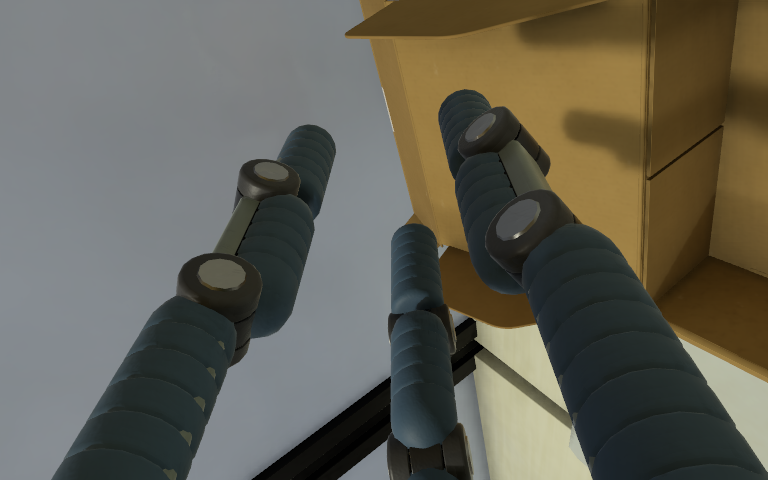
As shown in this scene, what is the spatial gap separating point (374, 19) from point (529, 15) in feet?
0.265

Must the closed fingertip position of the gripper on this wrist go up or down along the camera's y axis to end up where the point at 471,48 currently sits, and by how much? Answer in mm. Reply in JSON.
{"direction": "up", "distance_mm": 76}

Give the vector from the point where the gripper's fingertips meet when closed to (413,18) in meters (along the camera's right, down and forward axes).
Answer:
(0.009, -0.081, 0.074)

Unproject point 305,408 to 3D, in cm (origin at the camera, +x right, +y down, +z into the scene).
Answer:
(-7.9, 17.1, 55.7)

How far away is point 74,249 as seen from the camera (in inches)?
13.72

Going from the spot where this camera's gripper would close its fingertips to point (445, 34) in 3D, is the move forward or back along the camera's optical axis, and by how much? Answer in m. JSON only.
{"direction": "forward", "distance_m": 0.044}

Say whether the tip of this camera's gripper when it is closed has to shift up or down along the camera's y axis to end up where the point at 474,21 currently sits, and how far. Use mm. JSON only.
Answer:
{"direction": "up", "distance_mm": 70}

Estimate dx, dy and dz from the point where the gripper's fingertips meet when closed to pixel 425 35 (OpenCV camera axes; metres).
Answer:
(0.013, -0.065, 0.049)

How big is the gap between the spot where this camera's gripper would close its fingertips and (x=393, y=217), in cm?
34.2

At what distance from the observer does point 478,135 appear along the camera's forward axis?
12.4 centimetres

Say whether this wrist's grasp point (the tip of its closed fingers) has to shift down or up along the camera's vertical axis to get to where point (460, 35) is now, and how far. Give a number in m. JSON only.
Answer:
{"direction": "up", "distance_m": 0.061}

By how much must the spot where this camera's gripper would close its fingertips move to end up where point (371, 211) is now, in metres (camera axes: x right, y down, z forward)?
(-0.015, -0.010, 0.322)

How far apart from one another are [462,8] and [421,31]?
1.05 inches

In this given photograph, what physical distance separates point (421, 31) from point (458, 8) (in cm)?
2.7

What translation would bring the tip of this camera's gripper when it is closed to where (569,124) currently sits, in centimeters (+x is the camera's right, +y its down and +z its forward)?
(8.0, -3.7, 8.2)

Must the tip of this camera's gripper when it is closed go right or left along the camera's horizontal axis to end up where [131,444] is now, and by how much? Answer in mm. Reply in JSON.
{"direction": "left", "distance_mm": 36}

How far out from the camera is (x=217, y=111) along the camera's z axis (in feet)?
1.192

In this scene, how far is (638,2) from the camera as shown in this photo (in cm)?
19.9

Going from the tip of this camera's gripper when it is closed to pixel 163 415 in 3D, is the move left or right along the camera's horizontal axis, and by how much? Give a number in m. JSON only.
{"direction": "left", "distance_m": 0.034}

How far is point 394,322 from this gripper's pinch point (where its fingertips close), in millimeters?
40
